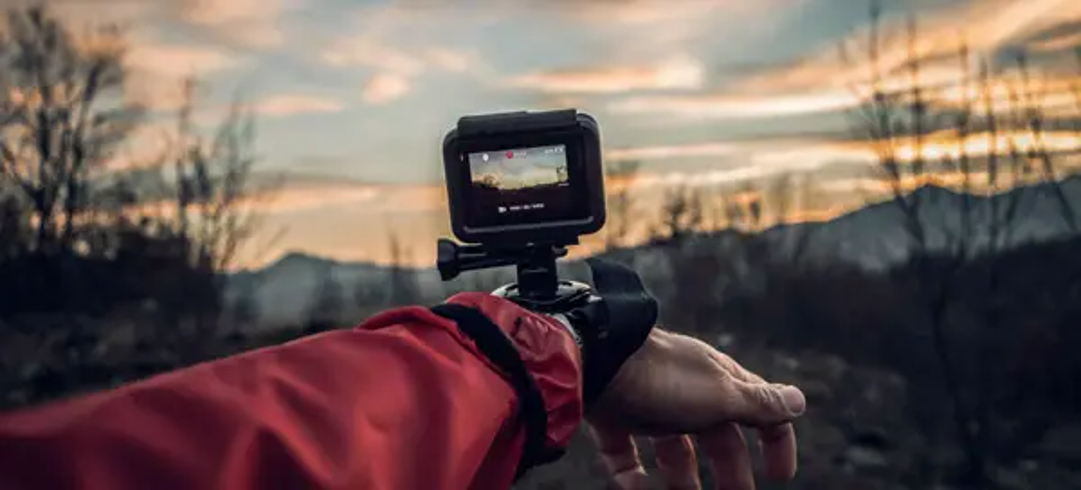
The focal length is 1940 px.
The distance from the camera to the action camera is 89.9 cm.
Measured from the camera, the spot at (662,415) is 83.8 cm away.
The distance from the camera to the black strap at (516,375) comes out to 76.2 cm.
